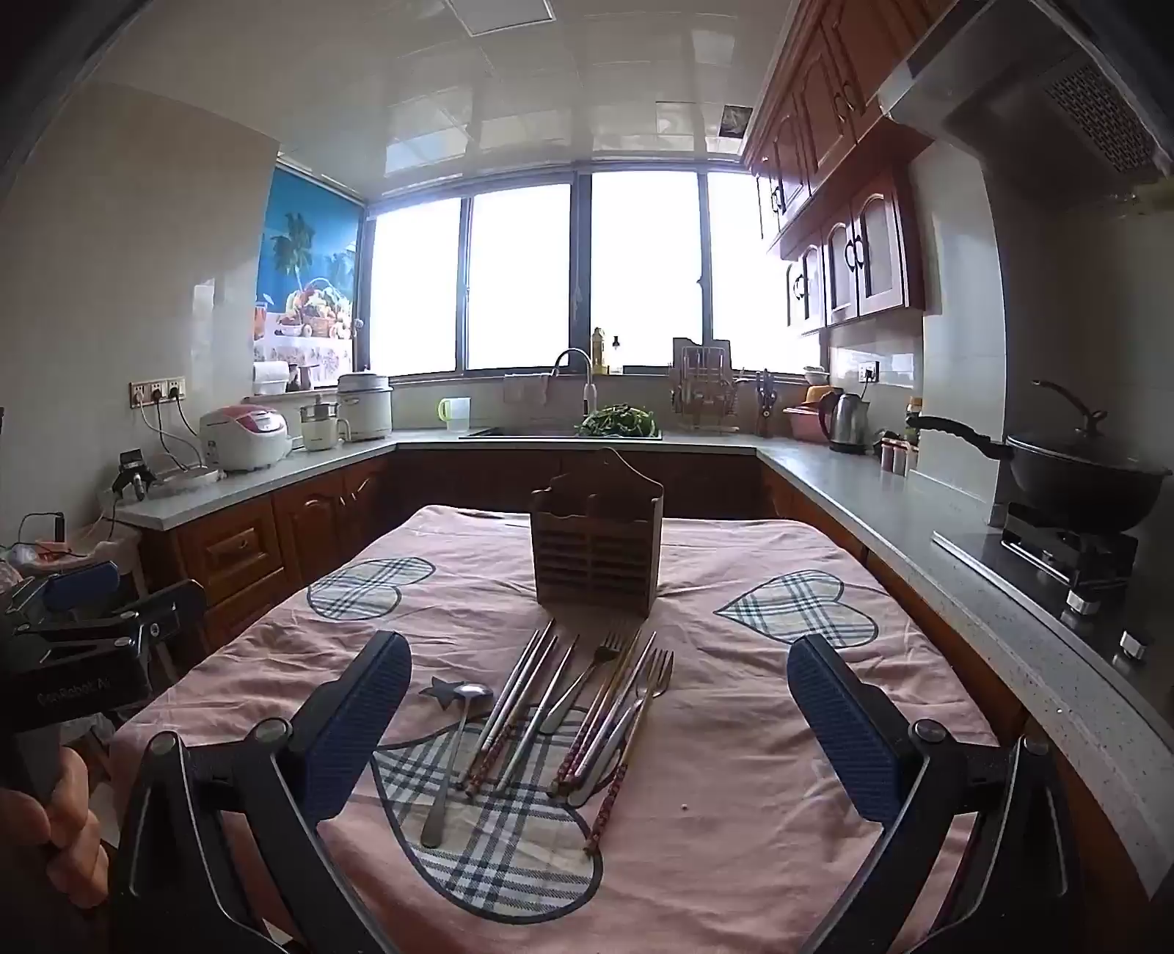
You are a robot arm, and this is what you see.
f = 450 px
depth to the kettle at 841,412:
148.6 cm
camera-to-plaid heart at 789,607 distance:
50.7 cm
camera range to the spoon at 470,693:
36.3 cm
